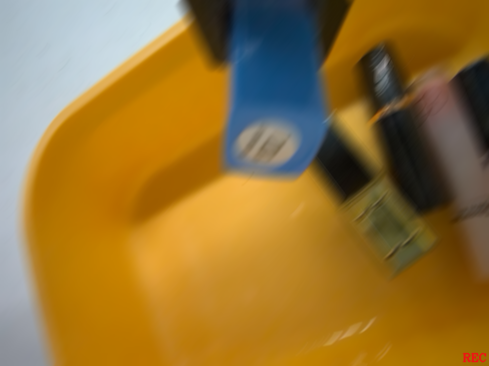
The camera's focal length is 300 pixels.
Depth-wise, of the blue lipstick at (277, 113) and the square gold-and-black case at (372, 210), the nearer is the blue lipstick.
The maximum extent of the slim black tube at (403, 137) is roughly 8 centimeters.
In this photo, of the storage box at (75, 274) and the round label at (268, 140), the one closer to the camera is the round label.
